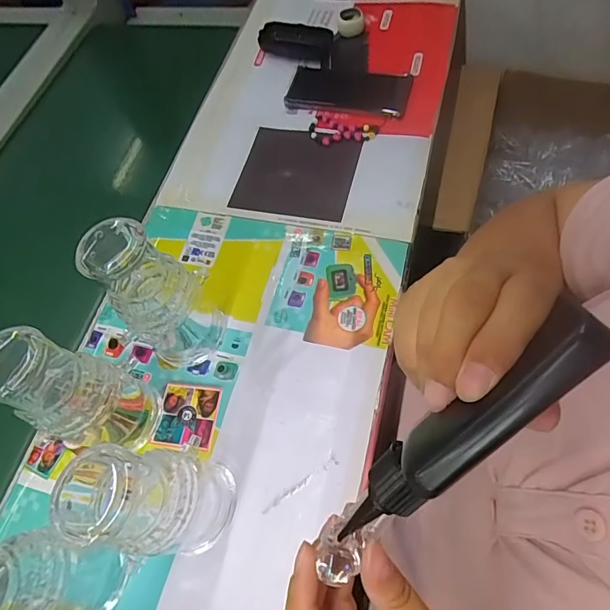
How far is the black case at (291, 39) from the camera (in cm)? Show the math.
Edges: (258, 35), (331, 47)
True size ≈ 10.8 cm
Size in pixels = √((331 - 258)² + (47 - 35)²) = 74 px
Focal length ≈ 440 px
Distance from the camera = focal length × true size / size in pixels = 440 × 10.8 / 74 = 64.2 cm
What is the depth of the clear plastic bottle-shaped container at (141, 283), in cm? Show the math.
Edges: (88, 230), (212, 354)
True size ≈ 16.0 cm
Size in pixels = √((212 - 88)² + (354 - 230)²) = 175 px
Distance from the camera = focal length × true size / size in pixels = 440 × 16.0 / 175 = 40.2 cm
